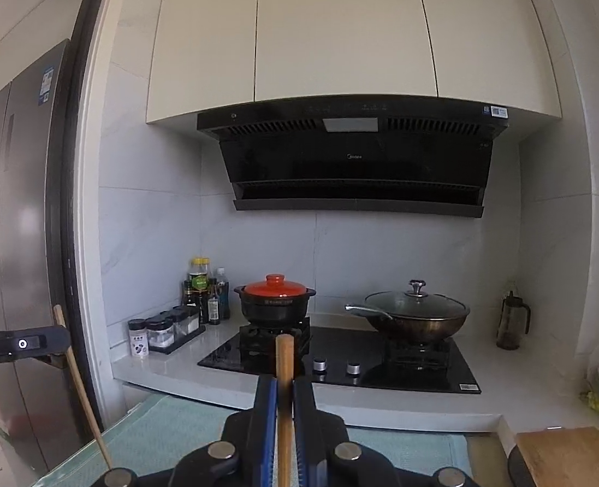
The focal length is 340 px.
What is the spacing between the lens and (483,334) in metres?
1.105

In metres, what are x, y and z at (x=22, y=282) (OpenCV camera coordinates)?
(-0.933, 0.090, 0.847)

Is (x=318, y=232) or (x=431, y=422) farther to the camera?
(x=318, y=232)

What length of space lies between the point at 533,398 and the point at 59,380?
138.0 cm

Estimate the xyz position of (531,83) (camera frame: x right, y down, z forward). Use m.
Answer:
(0.647, -0.477, 0.700)

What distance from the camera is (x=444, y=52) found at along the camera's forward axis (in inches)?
29.79

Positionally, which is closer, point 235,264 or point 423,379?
point 423,379

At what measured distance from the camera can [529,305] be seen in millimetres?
924

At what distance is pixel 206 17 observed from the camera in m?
0.914

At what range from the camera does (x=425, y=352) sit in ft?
2.768

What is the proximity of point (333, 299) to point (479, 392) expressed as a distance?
672 mm

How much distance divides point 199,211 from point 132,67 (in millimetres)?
659

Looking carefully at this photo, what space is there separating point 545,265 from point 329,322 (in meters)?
0.807

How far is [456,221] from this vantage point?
1130mm

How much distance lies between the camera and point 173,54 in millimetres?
947

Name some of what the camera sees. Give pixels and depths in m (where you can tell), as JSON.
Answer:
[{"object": "black hob", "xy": [342, 359]}, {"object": "lidded wok", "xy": [413, 312], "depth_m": 0.817}, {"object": "red-lidded pot", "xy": [274, 299], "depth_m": 0.943}]

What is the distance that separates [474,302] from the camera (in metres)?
1.117

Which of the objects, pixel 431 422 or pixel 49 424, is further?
pixel 49 424
